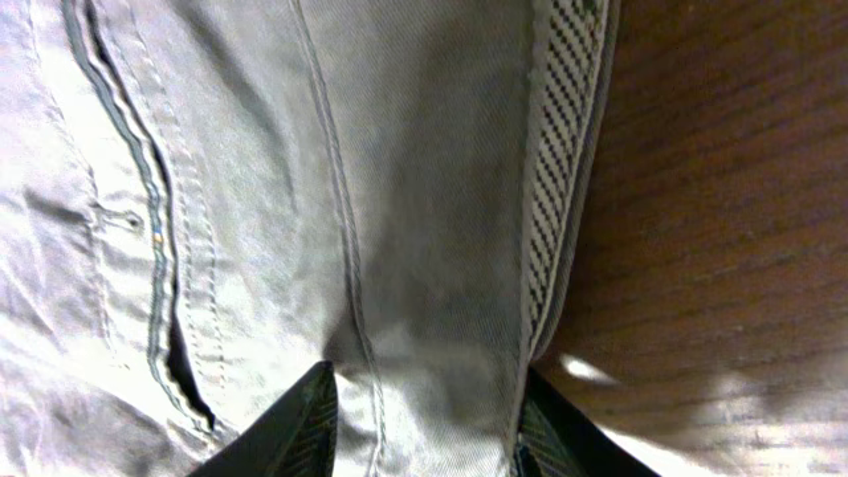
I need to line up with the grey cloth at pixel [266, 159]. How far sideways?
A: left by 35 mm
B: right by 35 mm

A

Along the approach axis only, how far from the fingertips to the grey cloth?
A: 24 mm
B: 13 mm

A

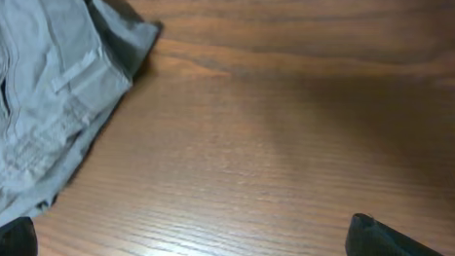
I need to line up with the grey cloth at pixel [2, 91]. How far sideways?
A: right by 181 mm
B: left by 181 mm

B

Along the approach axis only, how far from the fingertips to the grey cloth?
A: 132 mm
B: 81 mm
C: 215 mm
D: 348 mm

C

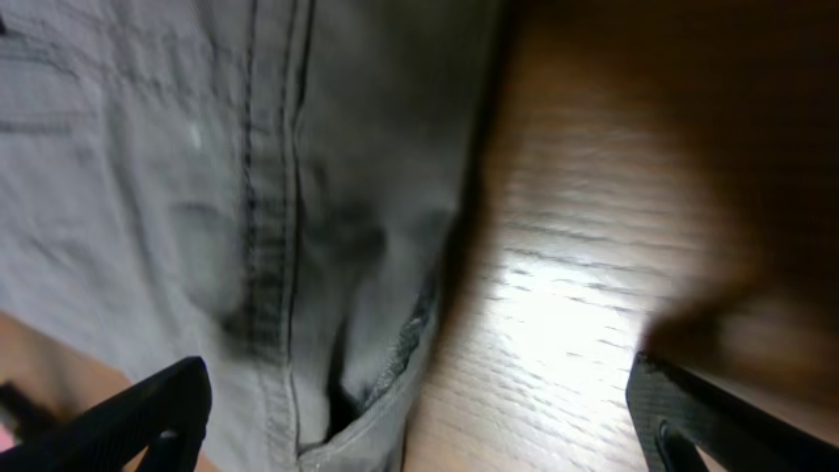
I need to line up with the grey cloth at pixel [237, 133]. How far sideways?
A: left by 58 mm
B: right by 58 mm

A

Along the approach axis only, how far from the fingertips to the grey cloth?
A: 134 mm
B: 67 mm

B

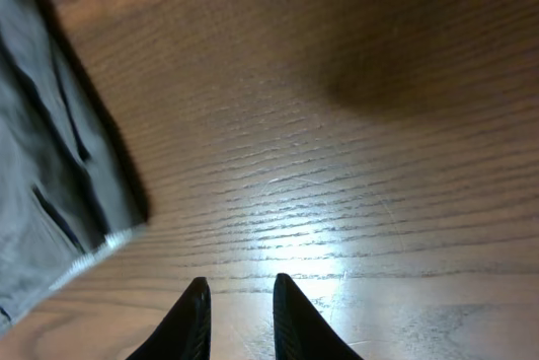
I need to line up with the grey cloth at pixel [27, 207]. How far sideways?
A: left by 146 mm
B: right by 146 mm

A

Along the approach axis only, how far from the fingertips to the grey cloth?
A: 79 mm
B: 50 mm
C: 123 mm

C

